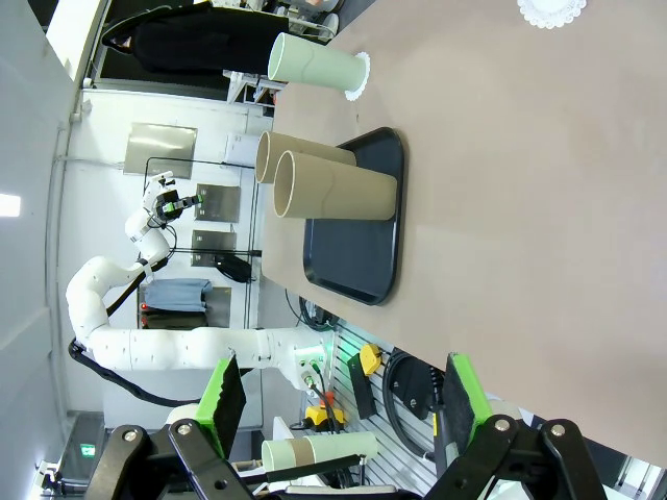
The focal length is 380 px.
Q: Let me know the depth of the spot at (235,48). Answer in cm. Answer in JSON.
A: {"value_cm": 204.7}
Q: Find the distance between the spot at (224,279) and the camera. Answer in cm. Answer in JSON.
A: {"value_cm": 432.7}
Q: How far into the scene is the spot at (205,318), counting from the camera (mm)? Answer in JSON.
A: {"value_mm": 4050}
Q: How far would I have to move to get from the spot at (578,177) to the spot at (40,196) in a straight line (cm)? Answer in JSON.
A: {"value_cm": 420.4}
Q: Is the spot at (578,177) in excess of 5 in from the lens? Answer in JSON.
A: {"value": true}
